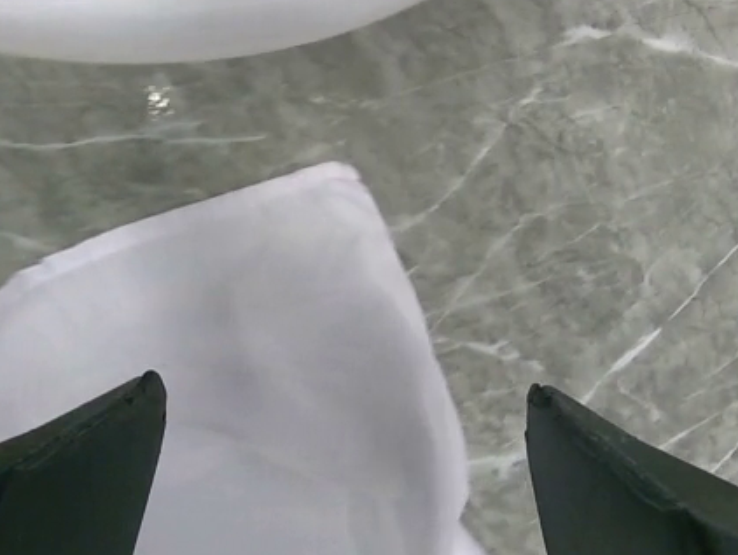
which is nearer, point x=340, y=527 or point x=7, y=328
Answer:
Point x=7, y=328.
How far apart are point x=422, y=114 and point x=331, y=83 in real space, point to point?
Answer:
3.6 cm.
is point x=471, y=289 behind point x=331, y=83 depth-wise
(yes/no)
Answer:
Yes.
